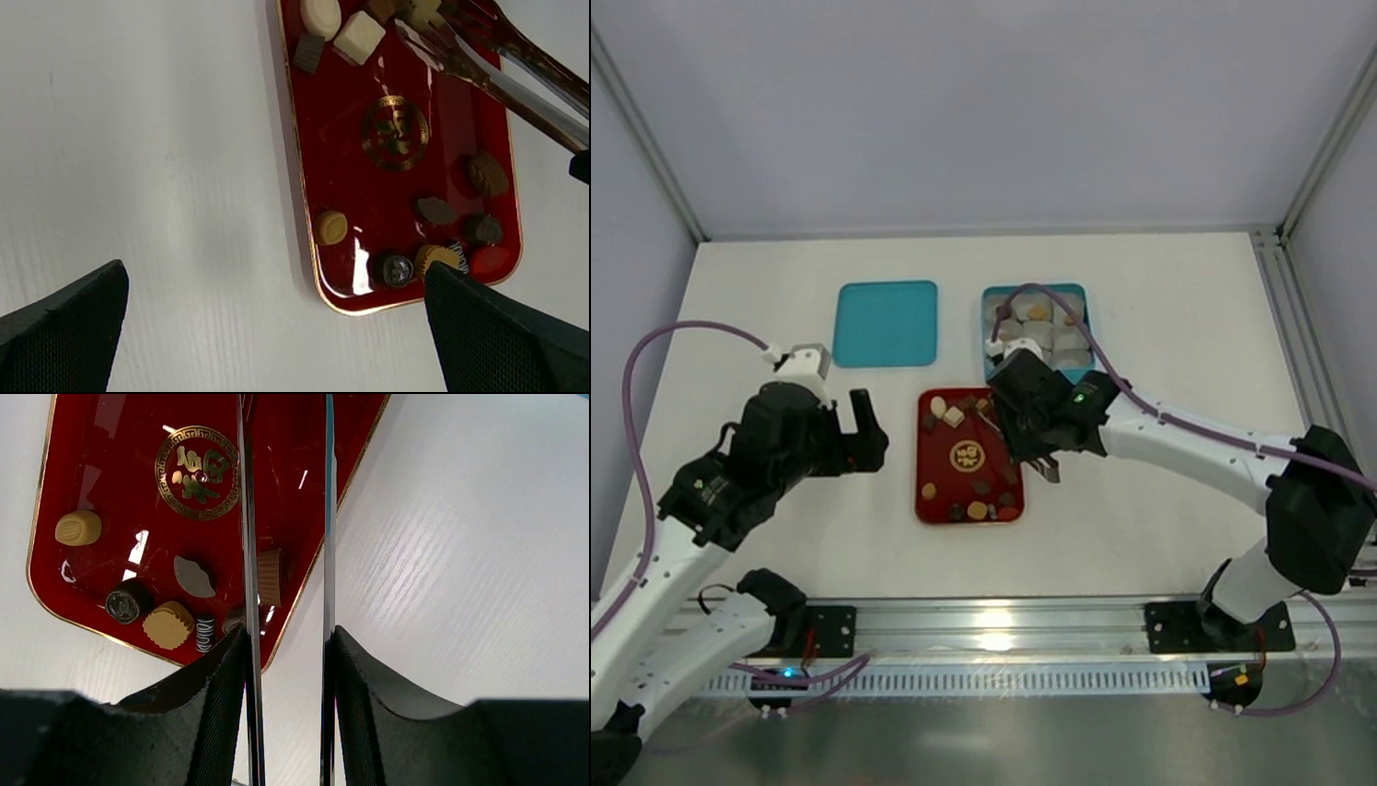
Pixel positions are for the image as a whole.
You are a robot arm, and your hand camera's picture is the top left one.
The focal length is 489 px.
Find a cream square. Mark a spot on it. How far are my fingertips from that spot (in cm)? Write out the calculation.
Where the fingertips would meet: at (275, 277), depth ≈ 14.9 cm
Cream square: at (358, 37), depth ≈ 32.7 cm
Forward = object depth − fingertip depth = 32.7 − 14.9 = 17.8 cm
Right of the fingertips ≈ 5.2 cm
Down from the fingertips ≈ -13.9 cm
Distance = √(forward² + right² + down²) = √(17.8² + 5.2² + (-13.9)²) = 23.2 cm
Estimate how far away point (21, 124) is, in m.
0.29
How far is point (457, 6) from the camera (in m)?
0.33
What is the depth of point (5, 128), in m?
0.29
